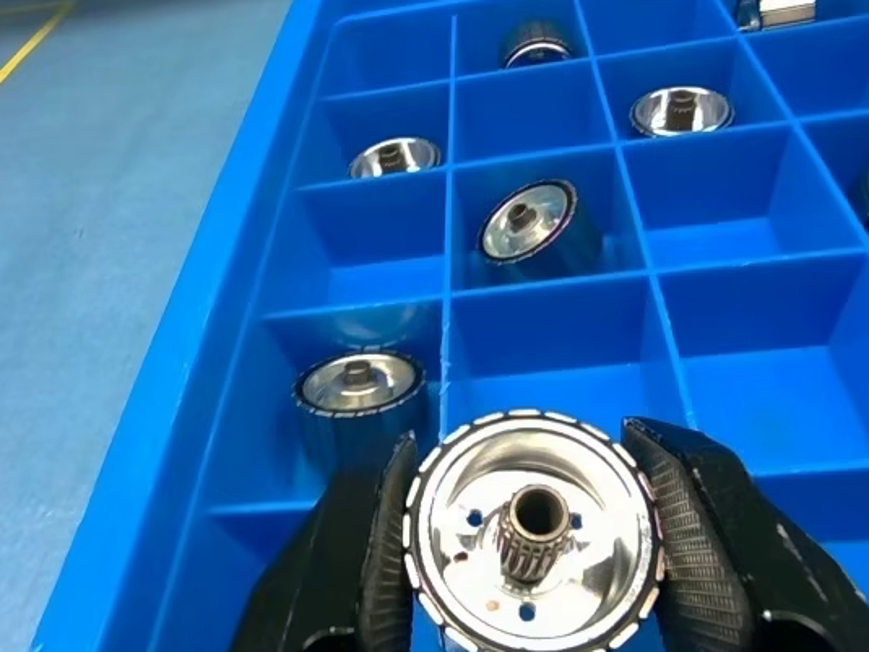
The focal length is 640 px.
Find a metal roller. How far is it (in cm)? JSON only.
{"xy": [535, 556], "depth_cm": 8.2}
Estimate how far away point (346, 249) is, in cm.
21.5
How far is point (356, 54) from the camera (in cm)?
26.2
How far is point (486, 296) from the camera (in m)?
0.161
